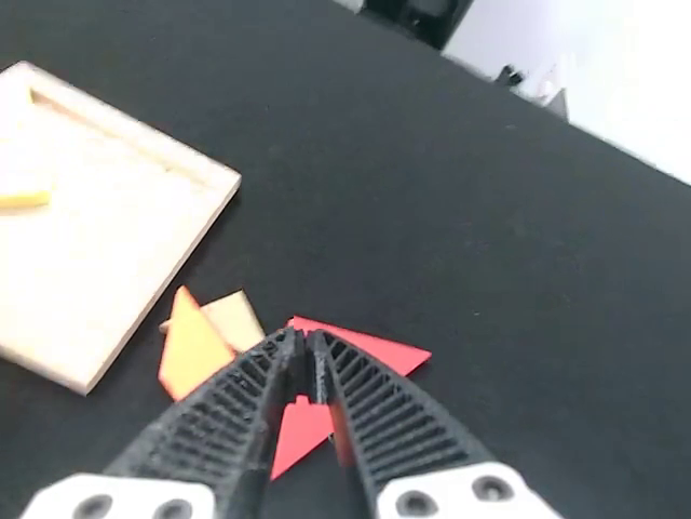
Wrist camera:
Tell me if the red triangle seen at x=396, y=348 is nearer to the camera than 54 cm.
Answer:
yep
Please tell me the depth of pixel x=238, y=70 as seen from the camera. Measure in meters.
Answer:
about 0.283 m
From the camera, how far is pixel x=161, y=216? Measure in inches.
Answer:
about 8.4 in
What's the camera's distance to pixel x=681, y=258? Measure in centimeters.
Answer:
about 33.1 cm
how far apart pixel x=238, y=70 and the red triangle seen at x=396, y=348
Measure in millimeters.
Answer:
about 181 mm
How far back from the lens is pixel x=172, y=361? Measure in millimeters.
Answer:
about 186 mm
